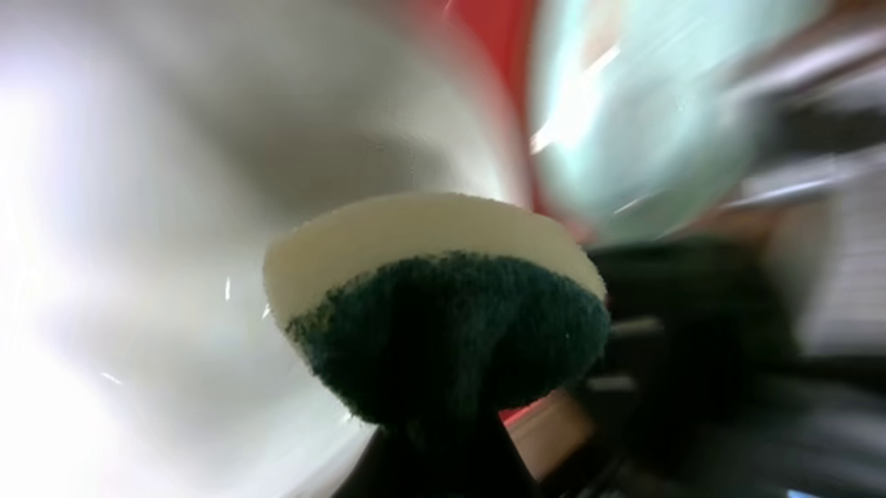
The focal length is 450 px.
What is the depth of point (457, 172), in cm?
15.4
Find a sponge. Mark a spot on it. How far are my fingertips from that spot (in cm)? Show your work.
Where the fingertips would meet: at (439, 408), depth ≈ 9.5 cm
Sponge: at (435, 289), depth ≈ 6.5 cm
Ahead = object depth - fingertip depth = 6.5 - 9.5 = -3.0 cm
Right of the fingertips ≈ 0.0 cm
Down from the fingertips ≈ -2.8 cm
Total distance = √(ahead² + right² + down²) = √((-3.0)² + 0.0² + (-2.8)²) = 4.1 cm
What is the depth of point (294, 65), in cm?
10.5
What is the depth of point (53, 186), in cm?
8.6
